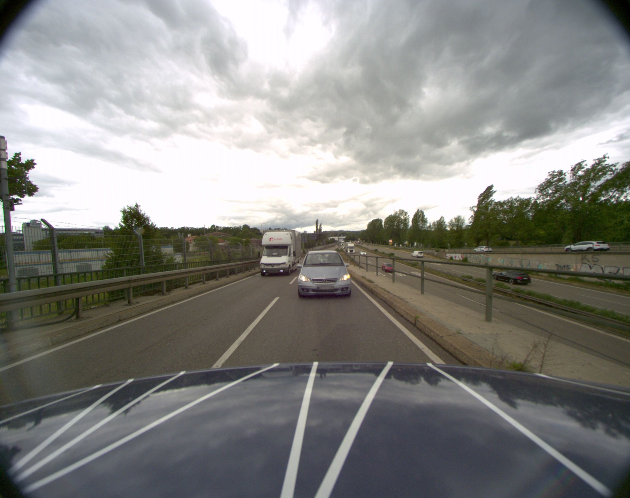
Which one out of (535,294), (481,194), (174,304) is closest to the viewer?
(174,304)

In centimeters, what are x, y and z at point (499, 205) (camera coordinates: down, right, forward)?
(-1090, 4373, 5273)

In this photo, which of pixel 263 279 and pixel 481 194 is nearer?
pixel 263 279

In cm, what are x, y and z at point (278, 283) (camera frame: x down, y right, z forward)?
(170, -205, 1192)

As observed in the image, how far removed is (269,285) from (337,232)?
59.0m

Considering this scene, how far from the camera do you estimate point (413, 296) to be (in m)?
6.92

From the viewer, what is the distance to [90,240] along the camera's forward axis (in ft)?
19.7

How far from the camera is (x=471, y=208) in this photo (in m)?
61.1

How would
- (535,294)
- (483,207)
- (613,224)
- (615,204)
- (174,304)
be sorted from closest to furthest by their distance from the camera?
1. (174,304)
2. (535,294)
3. (613,224)
4. (615,204)
5. (483,207)

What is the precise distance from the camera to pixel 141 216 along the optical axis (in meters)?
10.8

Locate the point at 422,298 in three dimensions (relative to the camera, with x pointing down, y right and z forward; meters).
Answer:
(1.33, 3.04, 6.32)

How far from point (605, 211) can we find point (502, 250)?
617 inches

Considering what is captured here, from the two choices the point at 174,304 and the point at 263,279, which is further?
the point at 263,279

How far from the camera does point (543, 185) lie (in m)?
46.5

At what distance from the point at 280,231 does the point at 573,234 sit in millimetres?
60012

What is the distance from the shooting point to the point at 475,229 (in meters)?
61.7

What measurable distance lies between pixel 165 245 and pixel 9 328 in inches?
202

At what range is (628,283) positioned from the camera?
24.6m

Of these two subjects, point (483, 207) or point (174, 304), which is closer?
point (174, 304)

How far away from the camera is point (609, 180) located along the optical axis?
3682cm

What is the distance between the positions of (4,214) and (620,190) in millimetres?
65273

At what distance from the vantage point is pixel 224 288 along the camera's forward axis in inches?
420

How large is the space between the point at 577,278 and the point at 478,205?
46.4 meters
